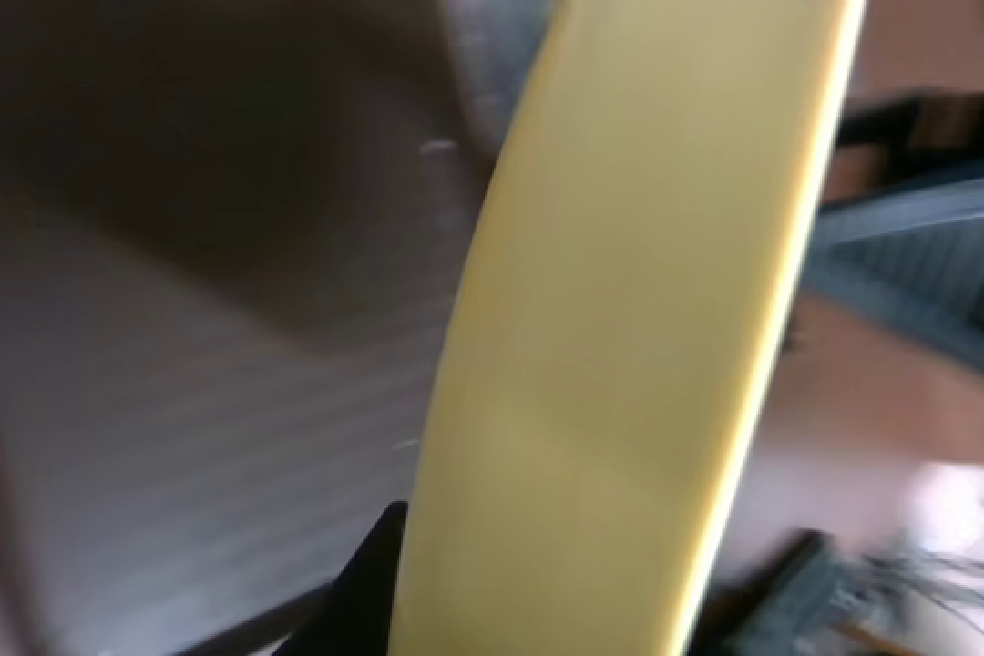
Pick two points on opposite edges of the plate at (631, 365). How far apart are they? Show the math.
True size ≈ 3.2 cm
Edge pixels: (463, 283), (772, 367)
Size in pixels = √((772 − 463)² + (367 − 283)²) = 320 px
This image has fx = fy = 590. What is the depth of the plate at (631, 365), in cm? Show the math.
Depth = focal length × true size / size in pixels = 590 × 3.2 / 320 = 5.9 cm
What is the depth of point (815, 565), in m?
0.497
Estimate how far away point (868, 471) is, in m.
0.591
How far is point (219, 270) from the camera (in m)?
0.300
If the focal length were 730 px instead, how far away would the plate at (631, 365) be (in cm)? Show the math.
Depth = focal length × true size / size in pixels = 730 × 3.2 / 320 = 7.3 cm
